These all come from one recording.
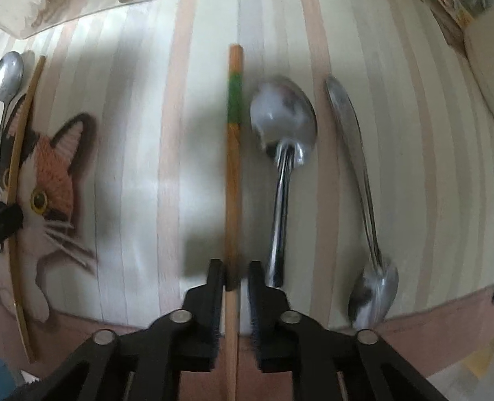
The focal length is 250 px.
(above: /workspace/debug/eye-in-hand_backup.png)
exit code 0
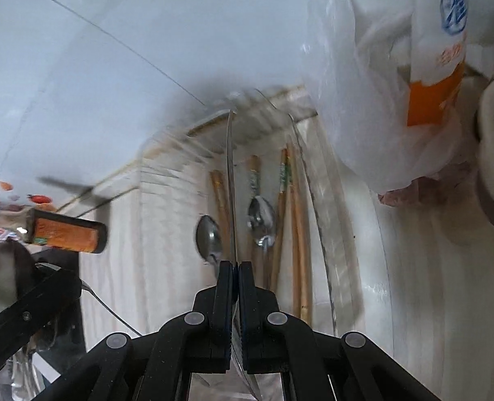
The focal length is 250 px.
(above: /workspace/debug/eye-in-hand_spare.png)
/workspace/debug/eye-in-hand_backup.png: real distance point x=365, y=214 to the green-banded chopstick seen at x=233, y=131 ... 7.6 cm.
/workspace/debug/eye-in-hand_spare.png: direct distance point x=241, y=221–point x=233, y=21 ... 20.4 cm.
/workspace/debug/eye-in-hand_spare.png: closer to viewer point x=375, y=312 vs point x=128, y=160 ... Point x=375, y=312.
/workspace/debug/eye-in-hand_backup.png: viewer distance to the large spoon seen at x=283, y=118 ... 10.8 cm.
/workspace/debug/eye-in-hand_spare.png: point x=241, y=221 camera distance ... 28.2 cm.
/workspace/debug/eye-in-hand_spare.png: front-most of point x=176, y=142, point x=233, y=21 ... Point x=233, y=21.
